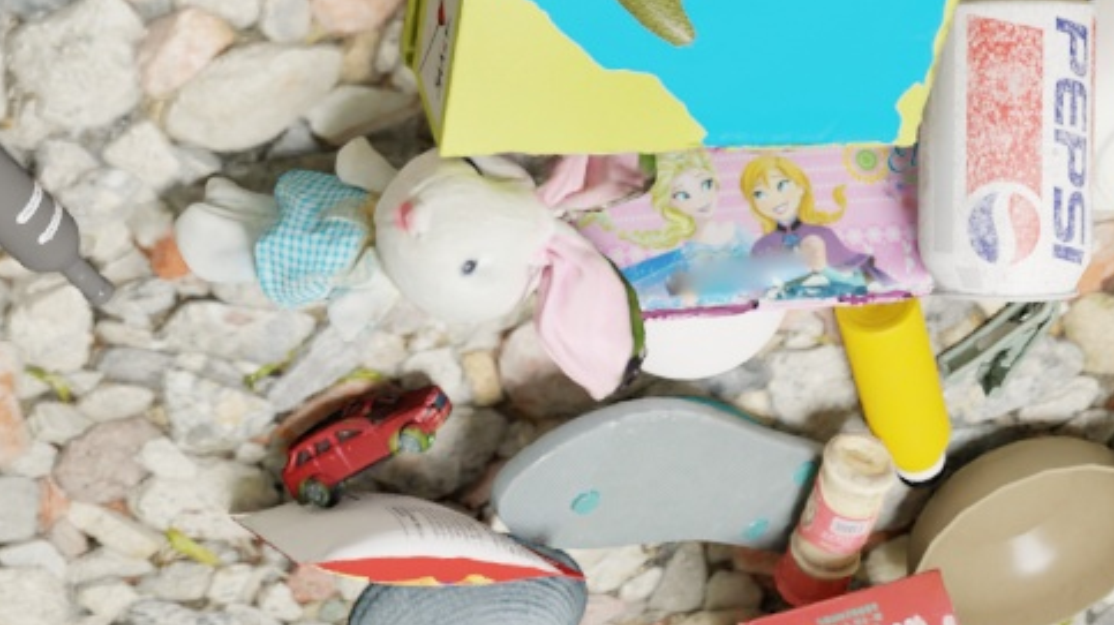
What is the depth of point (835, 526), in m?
1.122
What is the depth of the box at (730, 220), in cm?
98.7
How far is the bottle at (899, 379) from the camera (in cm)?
112.2
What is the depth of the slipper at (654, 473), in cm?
112.1
